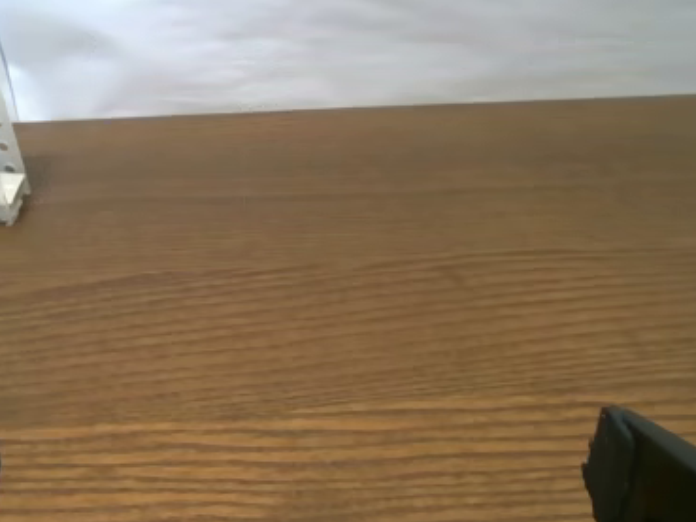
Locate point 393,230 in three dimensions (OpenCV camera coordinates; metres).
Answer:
(0.031, -0.021, 0.442)

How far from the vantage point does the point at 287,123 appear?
0.584m

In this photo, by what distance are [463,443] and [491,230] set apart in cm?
19.0

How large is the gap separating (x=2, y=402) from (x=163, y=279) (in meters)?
0.120

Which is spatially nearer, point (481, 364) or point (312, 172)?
point (481, 364)

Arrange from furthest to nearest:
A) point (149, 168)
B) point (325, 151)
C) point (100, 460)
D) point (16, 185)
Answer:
point (325, 151), point (149, 168), point (16, 185), point (100, 460)

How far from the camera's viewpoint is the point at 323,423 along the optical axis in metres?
0.301

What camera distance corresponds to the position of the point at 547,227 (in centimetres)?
45.1

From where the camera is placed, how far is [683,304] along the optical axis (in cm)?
38.8

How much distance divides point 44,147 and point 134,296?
0.246 metres

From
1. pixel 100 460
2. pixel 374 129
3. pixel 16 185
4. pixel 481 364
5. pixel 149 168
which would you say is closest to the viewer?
pixel 100 460

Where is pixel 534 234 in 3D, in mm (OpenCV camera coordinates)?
(129, -18, 444)

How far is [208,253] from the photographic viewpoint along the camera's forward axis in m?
0.411

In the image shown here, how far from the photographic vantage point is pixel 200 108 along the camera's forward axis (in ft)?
1.951

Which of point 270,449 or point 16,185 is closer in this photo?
point 270,449

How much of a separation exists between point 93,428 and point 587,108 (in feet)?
1.790

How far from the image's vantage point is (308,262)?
40.7cm

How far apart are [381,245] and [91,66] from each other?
0.337m

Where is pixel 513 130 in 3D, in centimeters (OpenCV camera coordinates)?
(15.1, -12.0, 58.4)

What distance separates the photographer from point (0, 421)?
0.290m

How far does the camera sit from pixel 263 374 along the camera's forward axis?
32.5cm

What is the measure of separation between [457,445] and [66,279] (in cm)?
25.8
